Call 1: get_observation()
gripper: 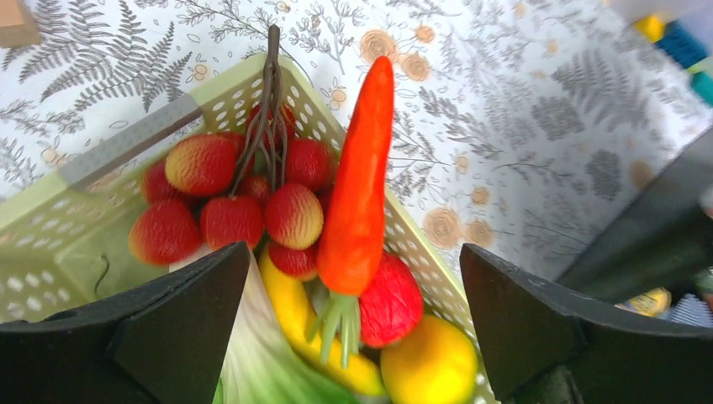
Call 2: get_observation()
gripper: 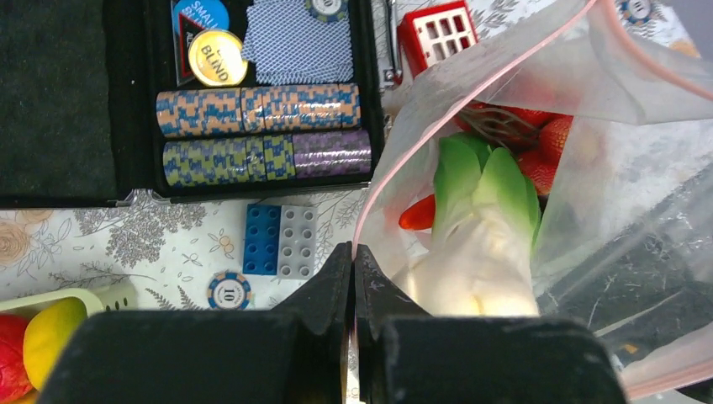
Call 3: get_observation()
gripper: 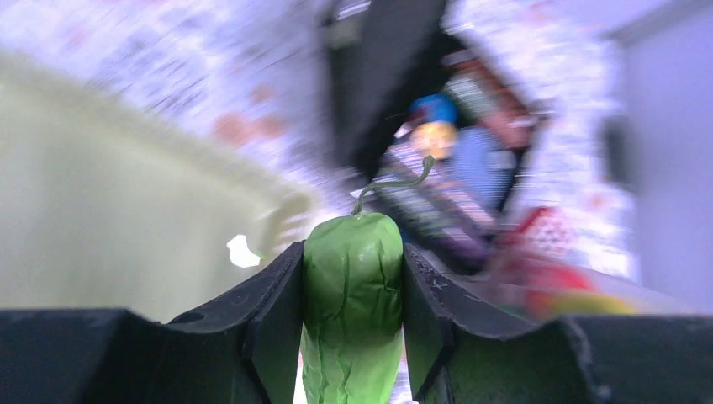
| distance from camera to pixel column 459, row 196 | 45 cm |
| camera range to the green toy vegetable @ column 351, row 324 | 12 cm |
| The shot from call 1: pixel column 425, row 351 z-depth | 26 cm |
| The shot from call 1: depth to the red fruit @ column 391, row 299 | 25 cm |
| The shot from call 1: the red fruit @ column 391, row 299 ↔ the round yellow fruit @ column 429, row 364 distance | 5 cm |
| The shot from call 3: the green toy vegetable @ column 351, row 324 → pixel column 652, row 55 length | 89 cm |
